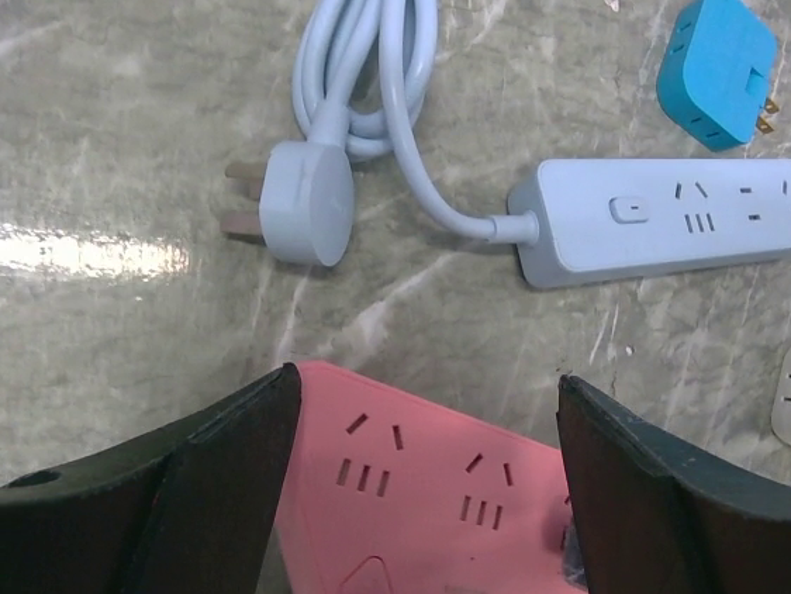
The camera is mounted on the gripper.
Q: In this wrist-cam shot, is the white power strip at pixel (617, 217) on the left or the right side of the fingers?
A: Right.
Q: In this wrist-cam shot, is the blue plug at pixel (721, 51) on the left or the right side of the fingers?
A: Right.
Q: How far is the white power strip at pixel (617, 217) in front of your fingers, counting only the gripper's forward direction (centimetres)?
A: About 8 cm.
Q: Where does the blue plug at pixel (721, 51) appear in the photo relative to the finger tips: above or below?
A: Above.
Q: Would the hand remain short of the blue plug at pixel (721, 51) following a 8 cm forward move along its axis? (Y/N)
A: Y.
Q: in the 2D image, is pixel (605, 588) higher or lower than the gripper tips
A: Lower.
